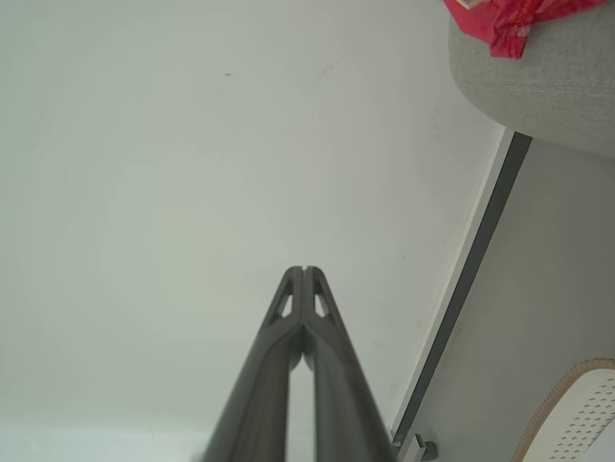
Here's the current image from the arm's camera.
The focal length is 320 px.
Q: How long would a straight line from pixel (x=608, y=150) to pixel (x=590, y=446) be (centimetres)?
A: Going straight from pixel (x=608, y=150) to pixel (x=590, y=446) covers 42 cm.
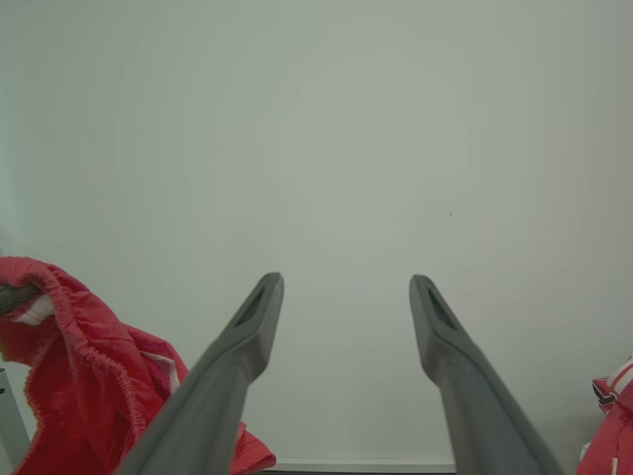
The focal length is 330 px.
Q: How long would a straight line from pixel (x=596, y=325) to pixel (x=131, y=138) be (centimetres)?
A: Going straight from pixel (x=596, y=325) to pixel (x=131, y=138) covers 99 cm.
